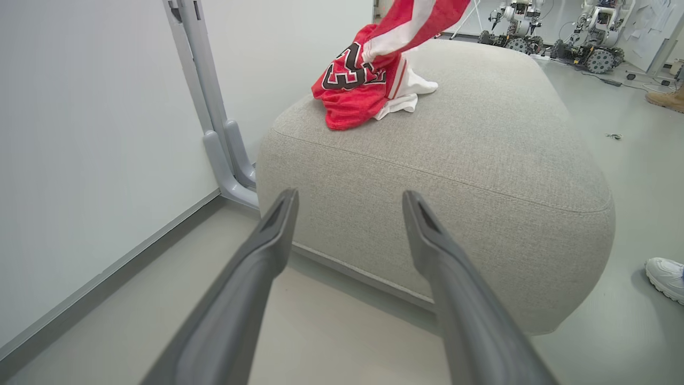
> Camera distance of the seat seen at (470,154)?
352 mm
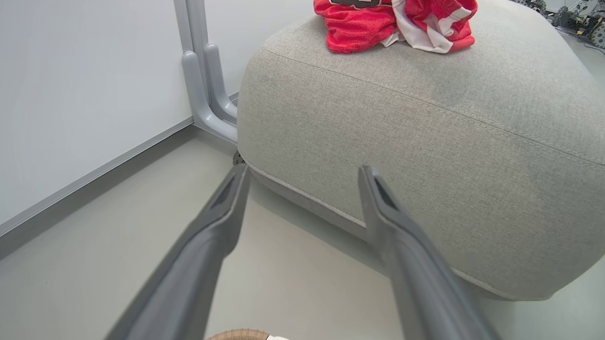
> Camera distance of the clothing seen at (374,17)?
353 mm
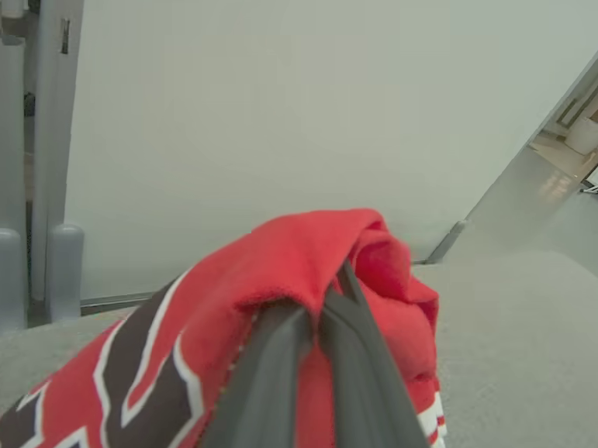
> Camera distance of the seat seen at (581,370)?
483 mm
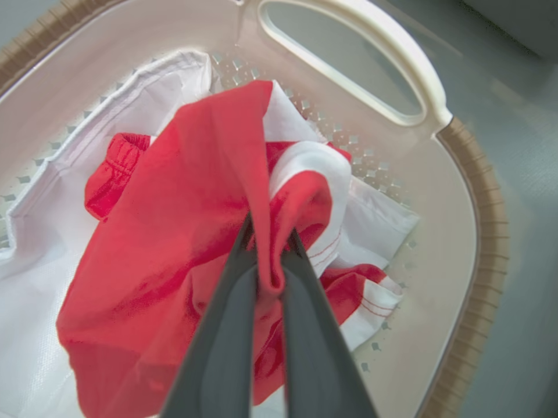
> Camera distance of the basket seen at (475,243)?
136 mm
